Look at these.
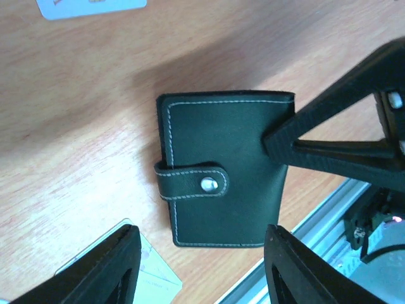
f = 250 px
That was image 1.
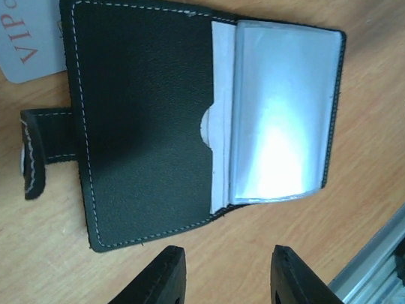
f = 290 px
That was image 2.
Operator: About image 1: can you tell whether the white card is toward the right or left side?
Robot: left
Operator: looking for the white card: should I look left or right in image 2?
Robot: left
